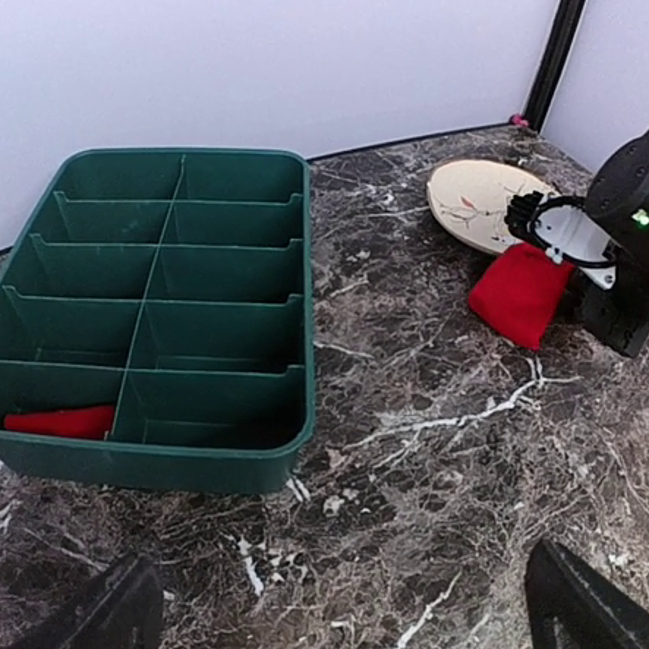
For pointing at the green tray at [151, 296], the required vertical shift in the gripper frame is down.
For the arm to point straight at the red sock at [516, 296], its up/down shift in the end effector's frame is 7 centimetres down.
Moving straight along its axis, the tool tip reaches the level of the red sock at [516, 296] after 33 centimetres.
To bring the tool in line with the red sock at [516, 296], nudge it right.
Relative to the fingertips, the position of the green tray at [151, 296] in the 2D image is higher.
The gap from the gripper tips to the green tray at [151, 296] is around 31 centimetres.
